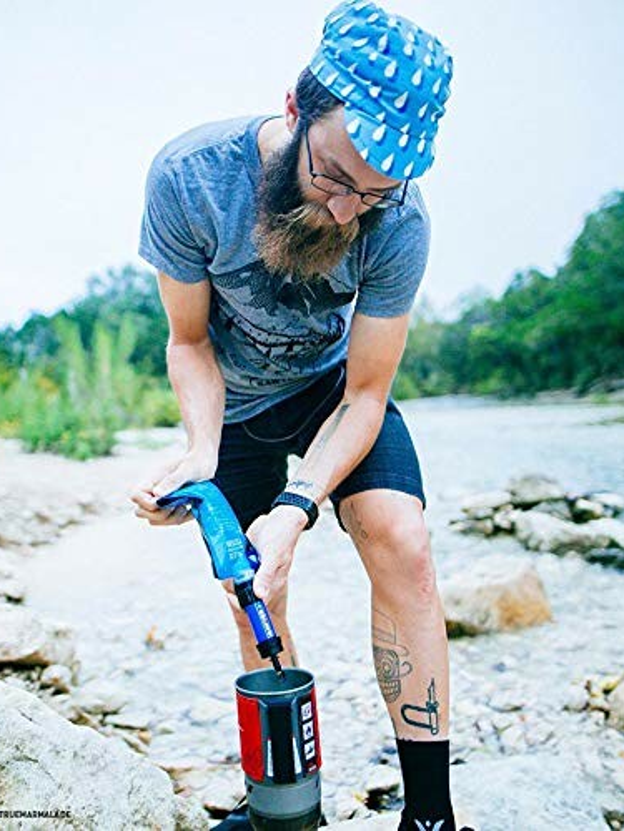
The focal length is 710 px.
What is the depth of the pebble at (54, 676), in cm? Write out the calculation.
Edge pixels: (39, 678), (73, 678)
True size ~ 13.4 cm
Size in pixels = 73 - 39 = 34 px
Distance = focal length * true size / size in pixels = 710 * 13.4 / 34 = 279.8 cm
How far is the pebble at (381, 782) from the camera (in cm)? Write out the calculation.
Edge pixels: (365, 780), (402, 780)
True size ~ 12.6 cm
Size in pixels = 402 - 365 = 37 px
Distance = focal length * true size / size in pixels = 710 * 12.6 / 37 = 241.8 cm
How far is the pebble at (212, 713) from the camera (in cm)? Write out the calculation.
Edge pixels: (186, 711), (233, 711)
True size ~ 19.7 cm
Size in pixels = 233 - 186 = 47 px
Distance = focal length * true size / size in pixels = 710 * 19.7 / 47 = 297.6 cm
